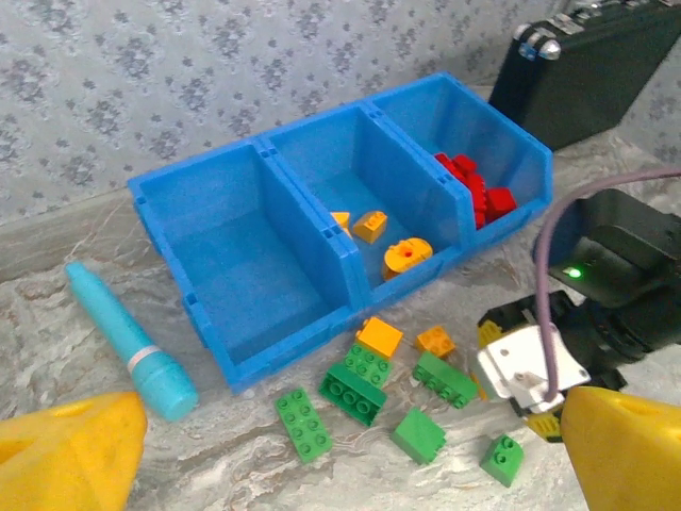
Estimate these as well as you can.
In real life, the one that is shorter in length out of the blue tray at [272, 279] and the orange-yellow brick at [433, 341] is the orange-yellow brick.
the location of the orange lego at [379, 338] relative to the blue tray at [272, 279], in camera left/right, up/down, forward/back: 12 centimetres to the right, 6 centimetres down and 7 centimetres back
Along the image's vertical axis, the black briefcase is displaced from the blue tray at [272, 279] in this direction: up.
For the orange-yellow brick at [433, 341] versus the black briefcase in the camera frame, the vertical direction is down.
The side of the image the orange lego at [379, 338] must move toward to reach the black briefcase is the right.
